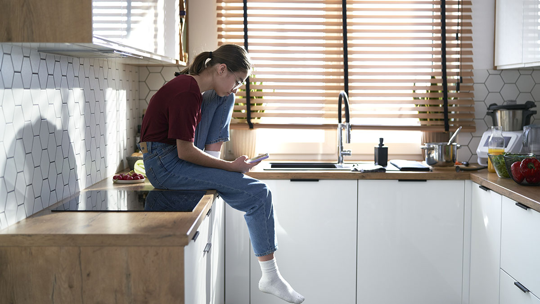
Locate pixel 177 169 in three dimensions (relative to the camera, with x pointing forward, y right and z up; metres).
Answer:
(2.15, -0.39, -0.07)

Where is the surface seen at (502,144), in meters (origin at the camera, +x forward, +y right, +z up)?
(2.73, 1.26, 0.04)

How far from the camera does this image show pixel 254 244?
7.24 ft

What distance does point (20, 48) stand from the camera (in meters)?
1.66

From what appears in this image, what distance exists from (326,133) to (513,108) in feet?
3.71

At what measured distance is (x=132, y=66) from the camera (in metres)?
3.09

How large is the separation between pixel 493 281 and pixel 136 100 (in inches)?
89.1

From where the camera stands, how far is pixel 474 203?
2701mm

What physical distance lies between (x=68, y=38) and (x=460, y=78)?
2500 millimetres

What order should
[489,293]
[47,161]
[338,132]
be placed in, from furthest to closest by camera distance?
[338,132] → [489,293] → [47,161]

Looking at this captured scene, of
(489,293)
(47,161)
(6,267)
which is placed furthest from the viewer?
(489,293)

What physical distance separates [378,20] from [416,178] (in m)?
1.15

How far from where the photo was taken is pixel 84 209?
1805mm

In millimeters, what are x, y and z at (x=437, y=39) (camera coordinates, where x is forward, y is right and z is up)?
(3227, 1069, 719)

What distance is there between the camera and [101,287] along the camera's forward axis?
4.89 feet

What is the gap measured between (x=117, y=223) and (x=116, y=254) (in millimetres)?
140

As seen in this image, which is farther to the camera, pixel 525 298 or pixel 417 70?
pixel 417 70

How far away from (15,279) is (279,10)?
2.35 metres

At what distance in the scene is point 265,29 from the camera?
10.6ft

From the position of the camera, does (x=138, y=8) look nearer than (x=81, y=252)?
No

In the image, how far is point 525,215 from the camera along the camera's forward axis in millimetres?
2070

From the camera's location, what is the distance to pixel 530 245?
2029 mm

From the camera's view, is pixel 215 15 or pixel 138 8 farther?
pixel 215 15
